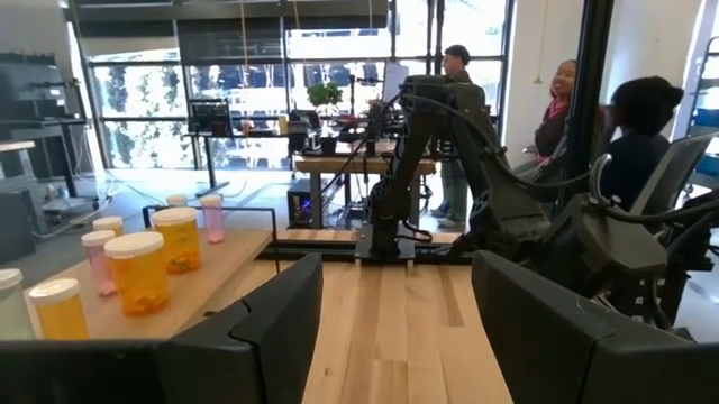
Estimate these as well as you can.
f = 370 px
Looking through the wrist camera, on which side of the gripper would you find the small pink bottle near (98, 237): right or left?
left
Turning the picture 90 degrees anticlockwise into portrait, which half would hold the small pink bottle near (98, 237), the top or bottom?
bottom
